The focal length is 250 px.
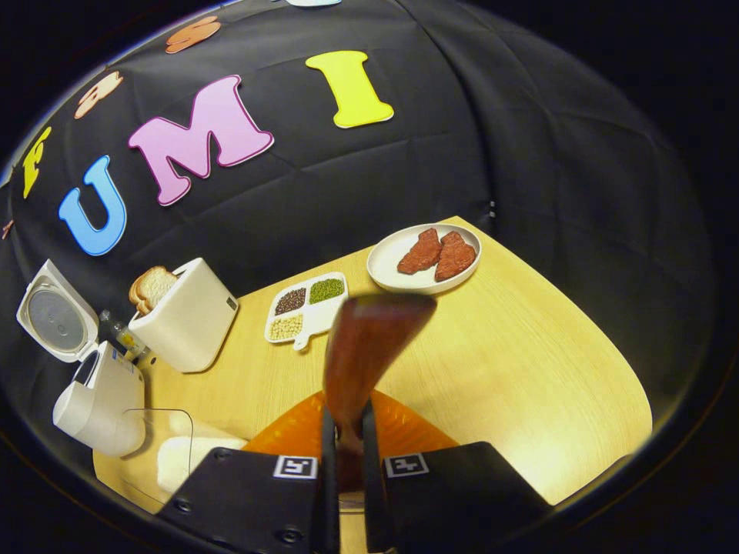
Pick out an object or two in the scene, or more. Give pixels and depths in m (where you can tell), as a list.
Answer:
- wooden spoon (366, 346): 0.078 m
- plate (424, 258): 0.388 m
- cooker (93, 392)
- toaster (185, 315): 0.337 m

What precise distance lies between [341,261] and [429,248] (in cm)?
19.0

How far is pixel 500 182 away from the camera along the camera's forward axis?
62.2 centimetres

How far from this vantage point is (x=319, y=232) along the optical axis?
0.61m

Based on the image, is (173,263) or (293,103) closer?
(293,103)

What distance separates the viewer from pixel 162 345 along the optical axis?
0.30 meters

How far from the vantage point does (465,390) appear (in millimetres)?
208

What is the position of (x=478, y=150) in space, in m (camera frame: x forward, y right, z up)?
(0.594, 0.335, 0.424)

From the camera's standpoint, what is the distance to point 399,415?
0.10 metres

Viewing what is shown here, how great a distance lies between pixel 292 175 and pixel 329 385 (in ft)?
1.86

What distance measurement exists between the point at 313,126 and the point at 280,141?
0.09 m

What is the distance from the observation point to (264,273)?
2.087ft

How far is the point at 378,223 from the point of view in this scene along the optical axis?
64.1 cm

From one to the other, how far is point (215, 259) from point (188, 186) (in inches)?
9.58

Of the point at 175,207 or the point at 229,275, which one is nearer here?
the point at 175,207

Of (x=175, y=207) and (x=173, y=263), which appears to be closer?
(x=175, y=207)

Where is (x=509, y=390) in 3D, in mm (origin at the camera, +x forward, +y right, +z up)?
(188, 139, -121)

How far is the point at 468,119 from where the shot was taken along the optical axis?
540mm
